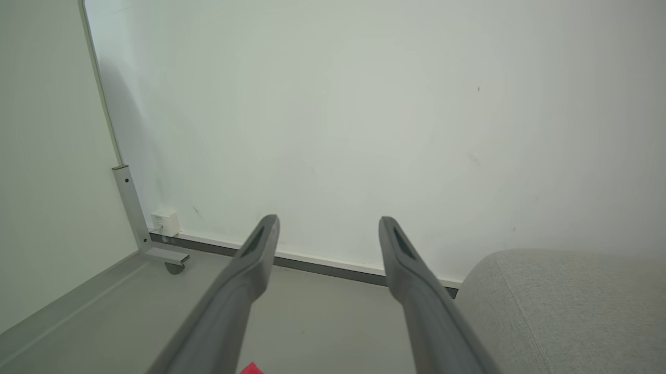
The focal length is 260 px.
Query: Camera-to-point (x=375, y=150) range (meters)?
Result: about 0.685 m
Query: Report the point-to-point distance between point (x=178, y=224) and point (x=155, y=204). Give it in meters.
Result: about 0.121 m
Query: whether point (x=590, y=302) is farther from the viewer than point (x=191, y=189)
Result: no
